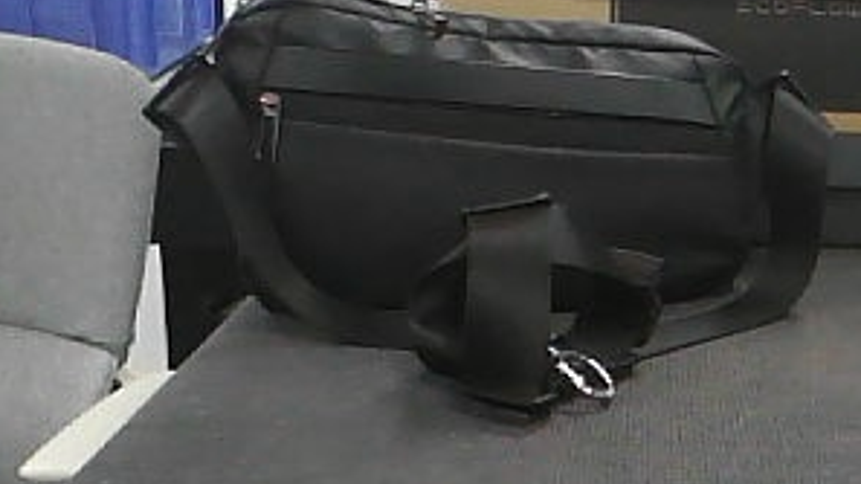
The bag — how wide is it in reality? No need to be exact. Reply in plain English. -> For the bag, the width is 13 in.
Compute the depth of the bag in camera coordinates. No need to be exact. Reply in plain English. -> The scene depth at the bag is 29 in.
